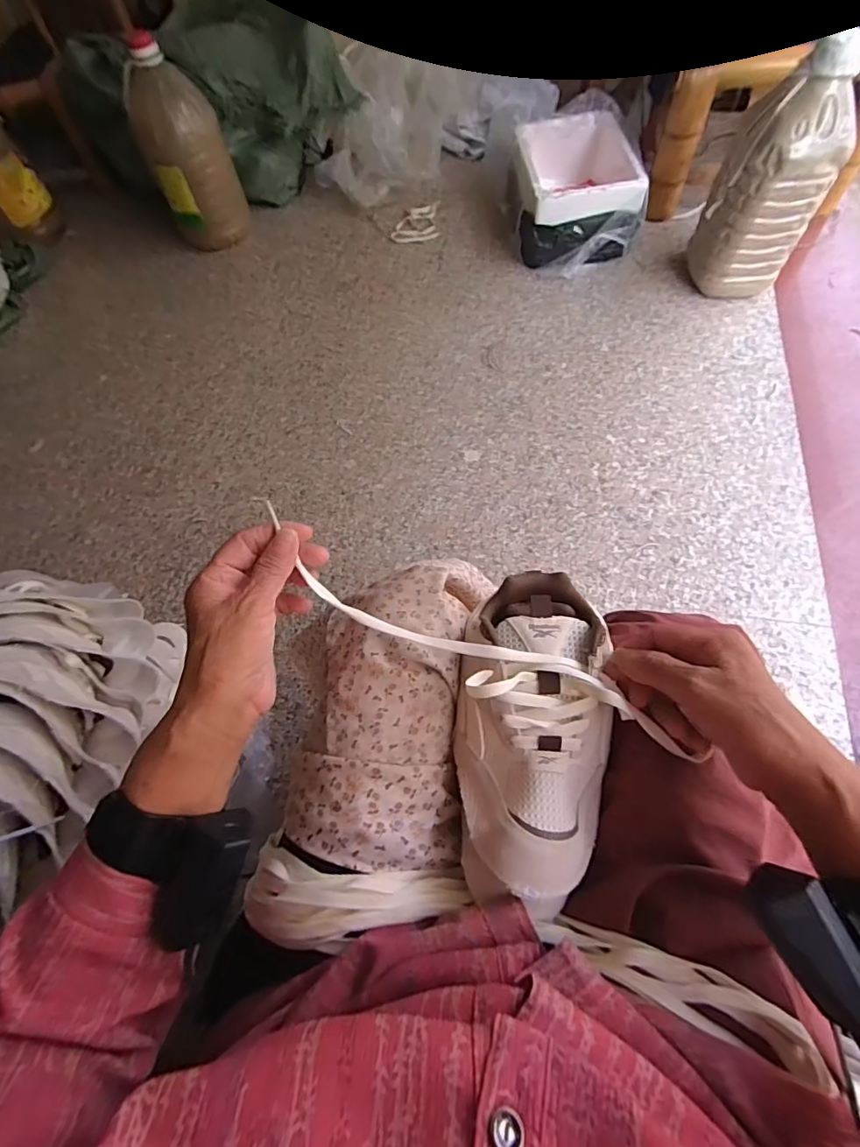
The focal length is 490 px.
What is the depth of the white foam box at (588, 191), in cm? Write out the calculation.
Edges: (573, 112), (573, 270)
True size: about 39.0 cm
Size in pixels = 270 - 112 = 158 px
Depth = focal length * true size / size in pixels = 490 * 39.0 / 158 = 120.9 cm
